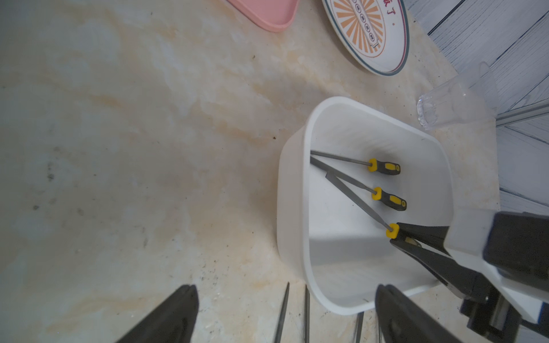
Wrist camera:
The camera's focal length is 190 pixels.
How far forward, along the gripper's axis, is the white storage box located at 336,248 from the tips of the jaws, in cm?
10.4
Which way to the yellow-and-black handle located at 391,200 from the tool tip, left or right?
right
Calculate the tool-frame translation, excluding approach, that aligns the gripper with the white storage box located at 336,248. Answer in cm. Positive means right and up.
6.8, -8.3
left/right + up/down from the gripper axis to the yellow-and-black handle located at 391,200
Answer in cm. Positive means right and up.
14.8, -5.0
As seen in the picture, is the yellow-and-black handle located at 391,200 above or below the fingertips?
above
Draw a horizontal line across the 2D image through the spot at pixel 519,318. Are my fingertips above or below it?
above
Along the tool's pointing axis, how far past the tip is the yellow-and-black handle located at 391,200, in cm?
14.7
